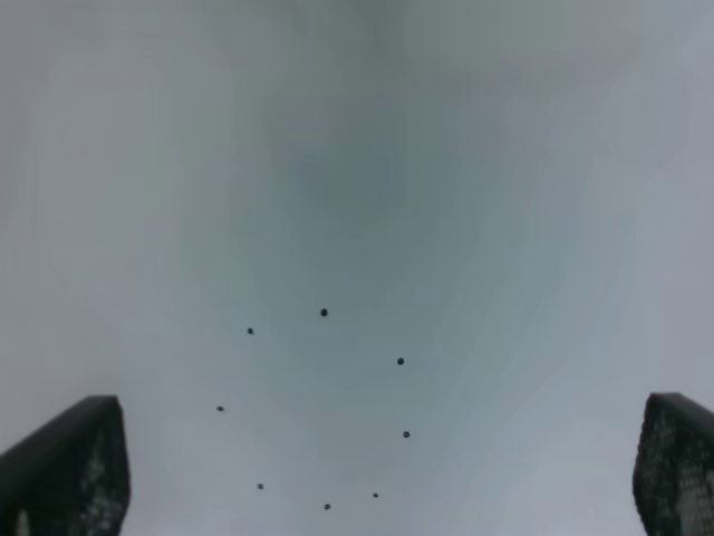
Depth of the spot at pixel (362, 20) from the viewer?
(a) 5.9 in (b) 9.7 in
b
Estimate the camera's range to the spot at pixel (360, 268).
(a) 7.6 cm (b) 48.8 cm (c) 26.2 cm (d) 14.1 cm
c
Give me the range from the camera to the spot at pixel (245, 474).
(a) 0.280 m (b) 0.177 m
a
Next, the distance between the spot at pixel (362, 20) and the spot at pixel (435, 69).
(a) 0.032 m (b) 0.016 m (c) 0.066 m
a
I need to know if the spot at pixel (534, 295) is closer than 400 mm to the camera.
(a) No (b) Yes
b
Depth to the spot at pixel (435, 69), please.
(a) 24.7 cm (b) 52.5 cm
a
